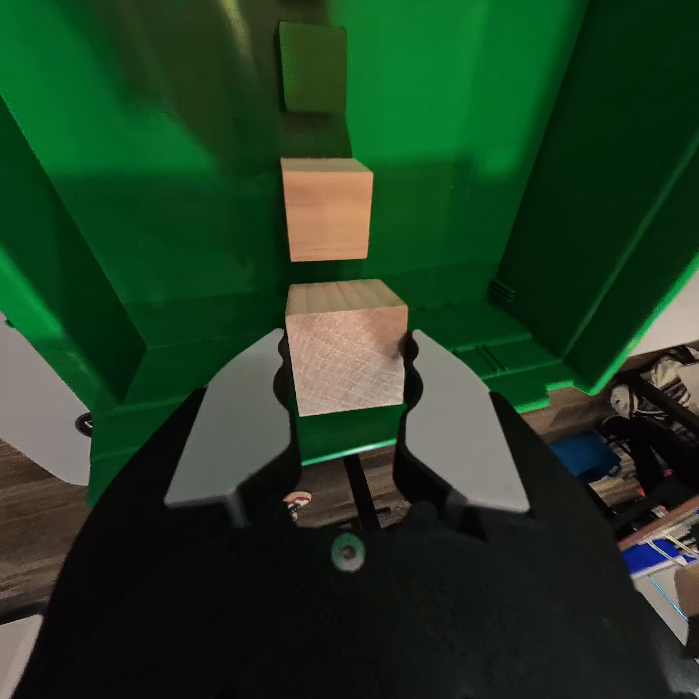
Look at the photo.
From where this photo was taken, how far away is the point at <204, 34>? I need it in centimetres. Approximately 11.8 cm.
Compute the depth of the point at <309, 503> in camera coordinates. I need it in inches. The camera is 77.2 in from the point at <309, 503>.
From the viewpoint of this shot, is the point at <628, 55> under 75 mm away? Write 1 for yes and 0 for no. 0
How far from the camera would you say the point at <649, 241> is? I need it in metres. The point at <649, 241> sits about 0.140 m away.
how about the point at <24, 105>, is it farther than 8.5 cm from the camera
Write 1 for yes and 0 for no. 1
